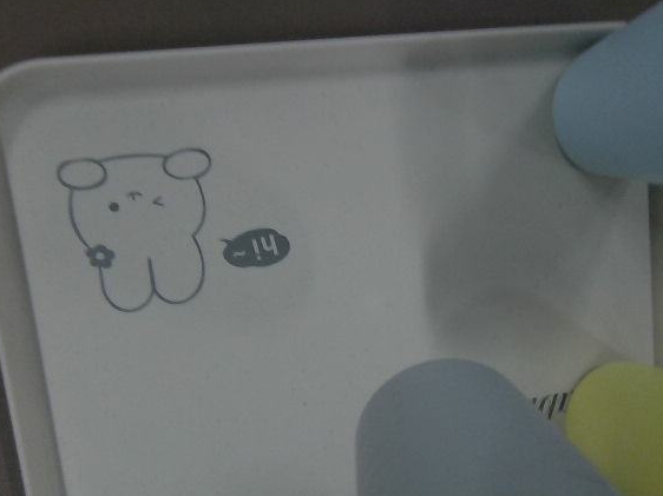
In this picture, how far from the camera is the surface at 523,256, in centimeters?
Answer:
From the viewpoint of this photo, the surface at 523,256 is 26 cm away.
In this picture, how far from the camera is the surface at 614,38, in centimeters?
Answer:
From the viewpoint of this photo, the surface at 614,38 is 21 cm away.
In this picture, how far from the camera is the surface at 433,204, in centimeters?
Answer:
From the viewpoint of this photo, the surface at 433,204 is 25 cm away.
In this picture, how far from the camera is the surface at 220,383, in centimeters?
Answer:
From the viewpoint of this photo, the surface at 220,383 is 24 cm away.
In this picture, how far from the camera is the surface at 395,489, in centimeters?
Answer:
From the viewpoint of this photo, the surface at 395,489 is 12 cm away.
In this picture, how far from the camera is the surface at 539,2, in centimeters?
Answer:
From the viewpoint of this photo, the surface at 539,2 is 25 cm away.
